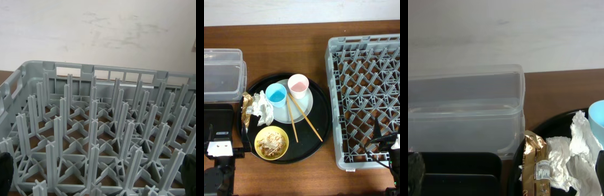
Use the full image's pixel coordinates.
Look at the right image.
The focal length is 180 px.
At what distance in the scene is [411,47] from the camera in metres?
0.596

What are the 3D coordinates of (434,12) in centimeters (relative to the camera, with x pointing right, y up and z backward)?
(-21.6, 25.8, -53.9)

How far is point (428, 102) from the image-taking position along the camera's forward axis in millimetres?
477

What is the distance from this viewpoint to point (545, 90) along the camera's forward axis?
1.660ft

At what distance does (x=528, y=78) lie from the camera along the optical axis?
22.76 inches

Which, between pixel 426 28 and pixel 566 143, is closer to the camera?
pixel 566 143

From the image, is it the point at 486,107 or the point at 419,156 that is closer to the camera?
the point at 419,156

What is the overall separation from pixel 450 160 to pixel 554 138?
17.3 cm

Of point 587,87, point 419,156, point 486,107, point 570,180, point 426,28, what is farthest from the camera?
point 426,28

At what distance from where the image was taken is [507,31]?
555mm

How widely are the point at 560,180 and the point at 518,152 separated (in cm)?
7.7

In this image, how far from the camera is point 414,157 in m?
0.088

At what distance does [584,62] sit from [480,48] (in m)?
0.353

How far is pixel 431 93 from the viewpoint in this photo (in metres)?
0.461

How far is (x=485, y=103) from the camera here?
0.459 meters

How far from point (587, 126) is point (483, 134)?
156mm

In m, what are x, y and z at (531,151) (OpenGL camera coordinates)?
(0.042, -0.087, -0.287)
